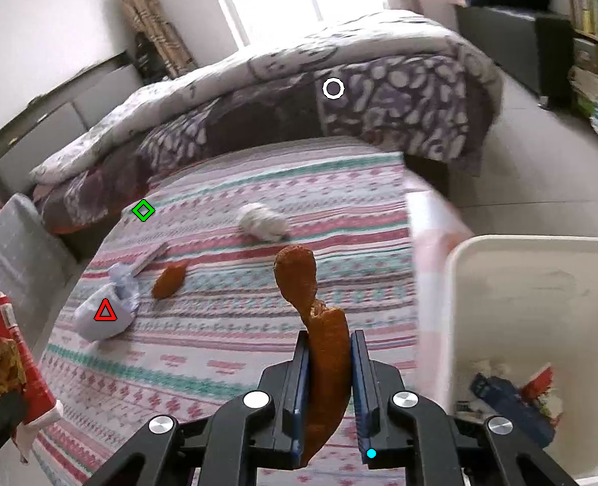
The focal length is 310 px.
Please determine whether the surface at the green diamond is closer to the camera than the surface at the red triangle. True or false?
False

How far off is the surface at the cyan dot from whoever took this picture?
The depth of the surface at the cyan dot is 0.058 metres.

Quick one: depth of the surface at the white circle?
The distance between the lens and the surface at the white circle is 0.524 metres.

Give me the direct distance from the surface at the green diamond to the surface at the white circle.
A straight line from the surface at the green diamond to the surface at the white circle would be 0.427 metres long.

